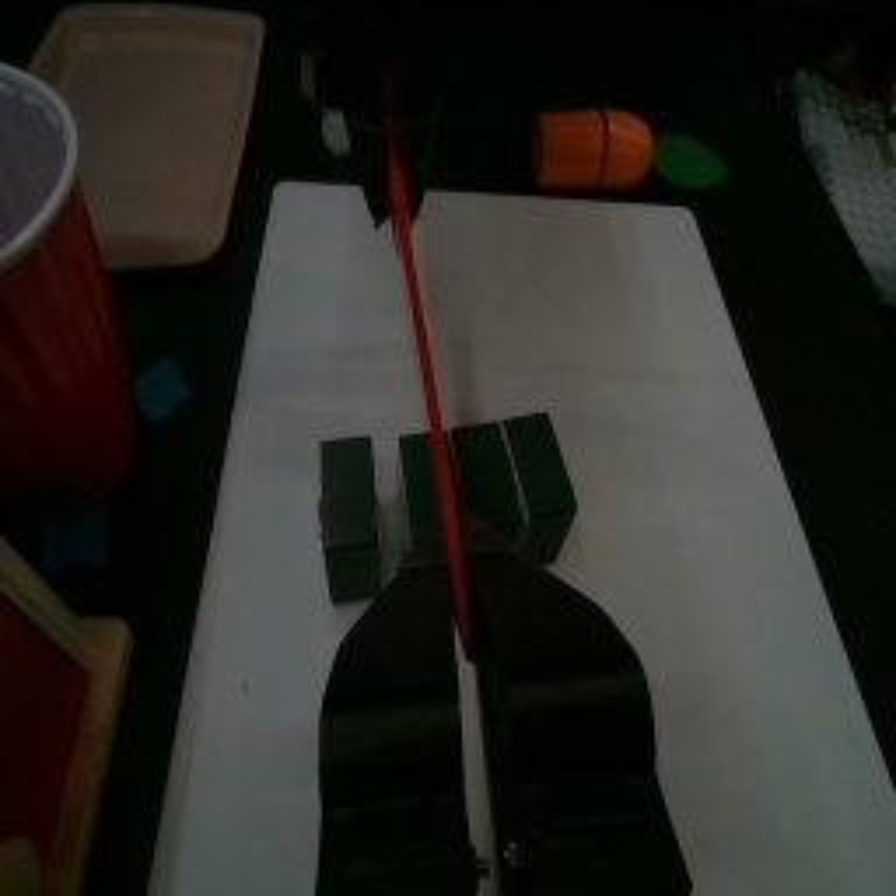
Give your best guess for how wide the block is. Measure in cm. Round it. Tell me briefly.
The block has a width of 2 cm.
need distance the red cup at (29, 267) to the block at (365, 509)
Measure in cm. Round it. Use a full sentence.
As the crow flies, the red cup to the block is 12 cm.
Work out how far the white cutting board at (593, 351) is from the orange toy at (593, 145). Measure in cm. Round it. Use a full sentence.
Measured in 3D, the distance from the white cutting board to the orange toy is 12 cm.
